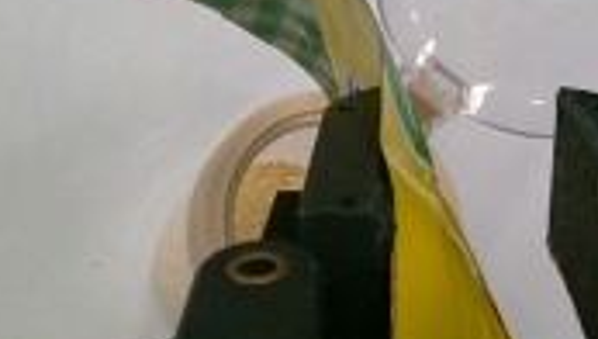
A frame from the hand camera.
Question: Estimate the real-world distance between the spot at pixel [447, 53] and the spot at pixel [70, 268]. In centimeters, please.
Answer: 15.7 cm

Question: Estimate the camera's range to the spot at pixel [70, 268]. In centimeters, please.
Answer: 28.2 cm

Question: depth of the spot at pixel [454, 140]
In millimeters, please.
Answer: 341 mm

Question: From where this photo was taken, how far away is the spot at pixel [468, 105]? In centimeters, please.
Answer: 22.0 cm

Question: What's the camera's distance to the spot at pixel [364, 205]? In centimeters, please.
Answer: 8.3 cm

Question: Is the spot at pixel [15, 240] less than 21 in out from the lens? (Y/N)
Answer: Y

